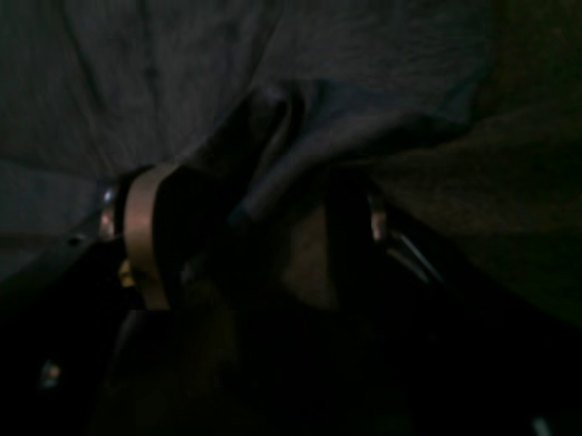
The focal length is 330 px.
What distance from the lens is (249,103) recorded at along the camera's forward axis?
0.107 meters

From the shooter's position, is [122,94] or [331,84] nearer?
[331,84]

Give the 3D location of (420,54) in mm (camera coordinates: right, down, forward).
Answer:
(37, -47, 100)

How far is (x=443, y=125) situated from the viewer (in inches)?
3.65

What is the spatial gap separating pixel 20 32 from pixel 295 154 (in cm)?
16.9

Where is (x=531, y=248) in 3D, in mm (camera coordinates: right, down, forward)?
(64, 8, 96)

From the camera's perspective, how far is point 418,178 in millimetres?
95

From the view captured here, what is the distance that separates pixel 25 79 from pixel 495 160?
212 millimetres

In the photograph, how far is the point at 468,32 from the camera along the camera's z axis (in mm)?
96

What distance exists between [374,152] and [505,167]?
0.112ft

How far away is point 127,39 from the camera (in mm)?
135

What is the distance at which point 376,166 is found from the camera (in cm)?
9.8

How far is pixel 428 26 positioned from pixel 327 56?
2.9 cm

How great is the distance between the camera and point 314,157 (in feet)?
0.328

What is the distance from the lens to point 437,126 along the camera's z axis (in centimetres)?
9.3

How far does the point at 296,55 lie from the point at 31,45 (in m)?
0.148

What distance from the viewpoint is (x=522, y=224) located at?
0.096 meters

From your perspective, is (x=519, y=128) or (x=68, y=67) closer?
(x=519, y=128)

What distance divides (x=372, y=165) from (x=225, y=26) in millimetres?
72

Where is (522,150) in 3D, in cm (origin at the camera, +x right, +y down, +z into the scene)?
(6.0, -1.8, 9.4)

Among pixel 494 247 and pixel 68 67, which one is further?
pixel 68 67
